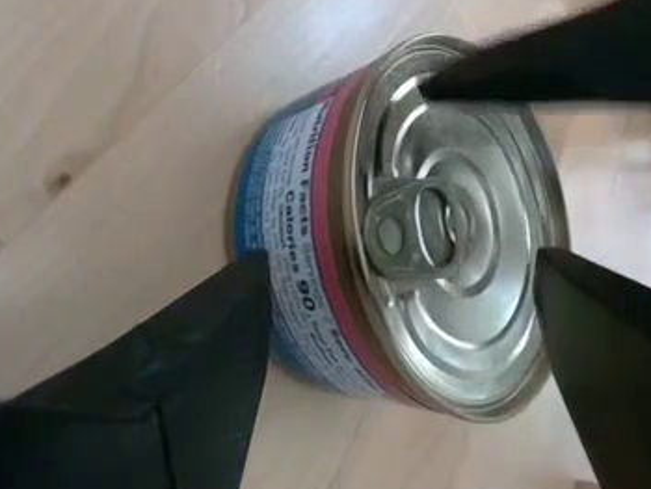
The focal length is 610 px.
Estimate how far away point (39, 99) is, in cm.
11.3
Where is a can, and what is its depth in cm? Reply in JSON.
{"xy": [400, 198], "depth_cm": 12.1}
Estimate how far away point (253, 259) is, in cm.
10.0
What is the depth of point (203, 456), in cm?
7.4
